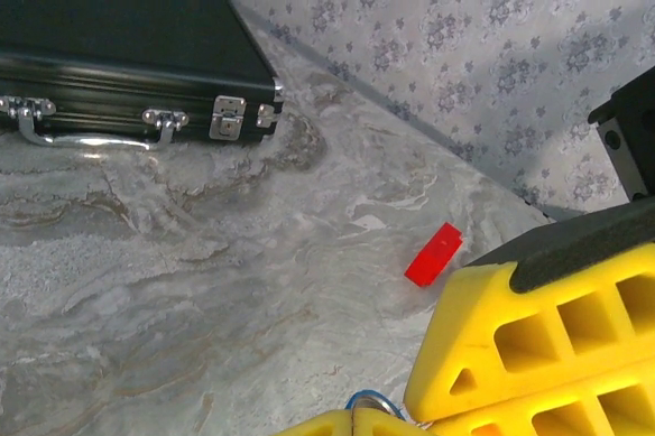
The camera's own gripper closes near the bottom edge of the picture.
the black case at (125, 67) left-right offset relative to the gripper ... left by 17 cm
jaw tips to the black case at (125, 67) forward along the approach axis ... 29 cm
